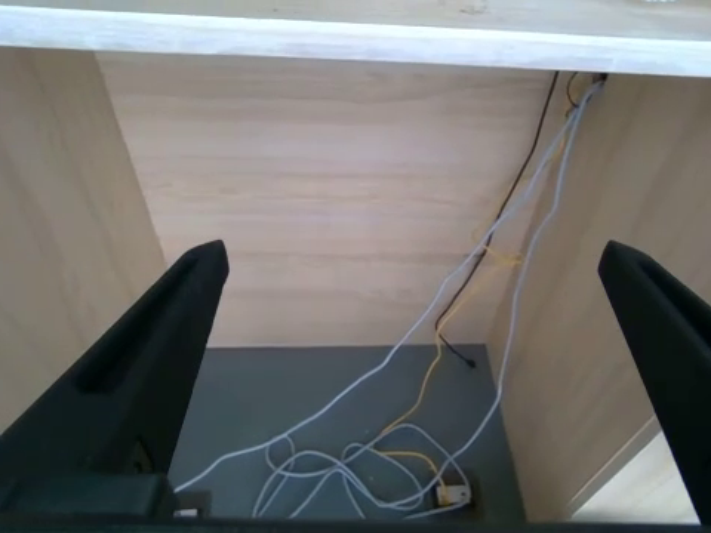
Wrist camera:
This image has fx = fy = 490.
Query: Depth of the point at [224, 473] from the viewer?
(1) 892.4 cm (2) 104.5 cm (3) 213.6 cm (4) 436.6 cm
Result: 2
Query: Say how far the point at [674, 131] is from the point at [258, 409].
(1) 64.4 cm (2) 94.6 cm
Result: 2
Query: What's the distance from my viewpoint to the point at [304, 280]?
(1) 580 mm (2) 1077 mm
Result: 2
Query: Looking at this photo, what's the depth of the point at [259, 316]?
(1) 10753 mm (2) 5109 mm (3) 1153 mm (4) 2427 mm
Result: 3
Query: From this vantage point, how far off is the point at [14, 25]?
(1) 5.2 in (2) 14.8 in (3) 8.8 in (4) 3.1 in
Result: 3
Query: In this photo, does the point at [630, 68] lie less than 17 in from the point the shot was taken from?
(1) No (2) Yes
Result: 2
